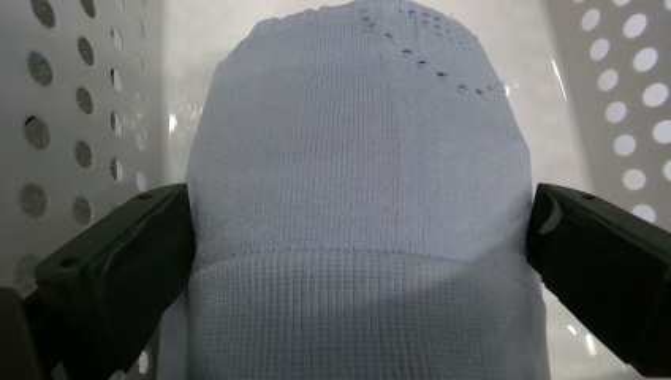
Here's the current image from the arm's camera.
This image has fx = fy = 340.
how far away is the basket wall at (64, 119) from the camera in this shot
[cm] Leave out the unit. 8.2
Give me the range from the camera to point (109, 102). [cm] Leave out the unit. 10.4
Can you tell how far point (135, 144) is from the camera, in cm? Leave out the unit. 11.8
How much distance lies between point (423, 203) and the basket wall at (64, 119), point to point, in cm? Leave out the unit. 8.6
